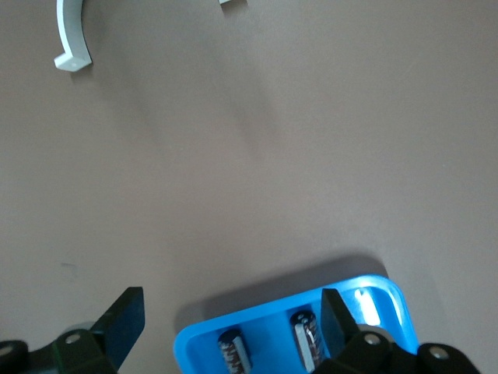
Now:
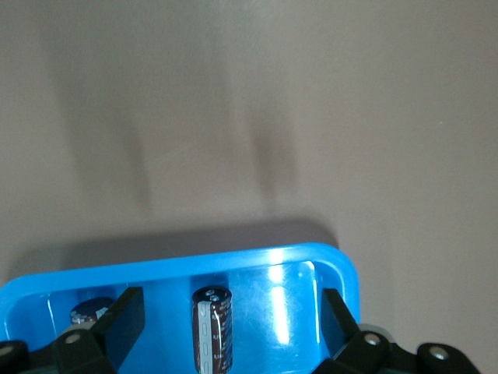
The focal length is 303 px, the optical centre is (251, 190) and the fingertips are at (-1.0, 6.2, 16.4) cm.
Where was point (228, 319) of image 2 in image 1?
[317, 332]
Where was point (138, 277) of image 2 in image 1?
[252, 317]
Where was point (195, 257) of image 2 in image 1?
[286, 299]
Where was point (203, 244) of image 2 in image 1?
[288, 285]
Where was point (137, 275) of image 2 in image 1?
[251, 315]
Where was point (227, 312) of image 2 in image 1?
[315, 328]
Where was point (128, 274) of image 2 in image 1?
[245, 316]
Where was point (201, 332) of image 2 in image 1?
[301, 344]
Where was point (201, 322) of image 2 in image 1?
[300, 337]
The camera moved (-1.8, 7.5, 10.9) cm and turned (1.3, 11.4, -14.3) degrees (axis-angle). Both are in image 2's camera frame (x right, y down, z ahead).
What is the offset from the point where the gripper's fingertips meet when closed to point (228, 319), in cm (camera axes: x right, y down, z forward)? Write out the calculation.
Match in image 1: (317, 332)
Lens distortion: small, but the point shifts too little to triangulate reliably
Depth by eye ≈ 22.4 cm
Right of the camera = (x - centre x) × depth / focal length = (228 - 251) × 22.4 / 303 = -1.7 cm
Down from the camera = (y - centre y) × depth / focal length = (319 - 190) × 22.4 / 303 = 9.5 cm
From the fingertips = (right, down, depth) - fingertips = (-1.7, 9.5, 22.4) - (-1.0, 6.2, 16.4) = (-0.7, 3.3, 6.0) cm
Would closing now pinch that exact spot? no
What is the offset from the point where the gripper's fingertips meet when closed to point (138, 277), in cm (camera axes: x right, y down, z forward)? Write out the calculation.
Match in image 1: (252, 317)
Lens distortion: small
Without the rotation = (252, 317) rotated by (-1.3, -11.4, 14.3) degrees = (157, 318)
Shift in y = 318 - 277 = 41 px
Pixels from centre = 318 - 190 = 128 px
Depth = (focal length × move down - pixels from centre × move ahead) / shift = (303 × 7.5 - 128 × 10.9) / 41 = (2272.5 - 1395.2) / 41 = 877.3 / 41 = 21.4 cm
Right of the camera = (x - centre x) × depth / focal length = (138 - 251) × 21.4 / 303 = -8.0 cm
Down from the camera = (y - centre y) × depth / focal length = (277 - 190) × 21.4 / 303 = 6.1 cm
From the fingertips = (right, down, depth) - fingertips = (-8.0, 6.1, 21.4) - (-1.0, 6.2, 16.4) = (-7.0, -0.1, 5.0) cm
Would closing now pinch that exact spot? no
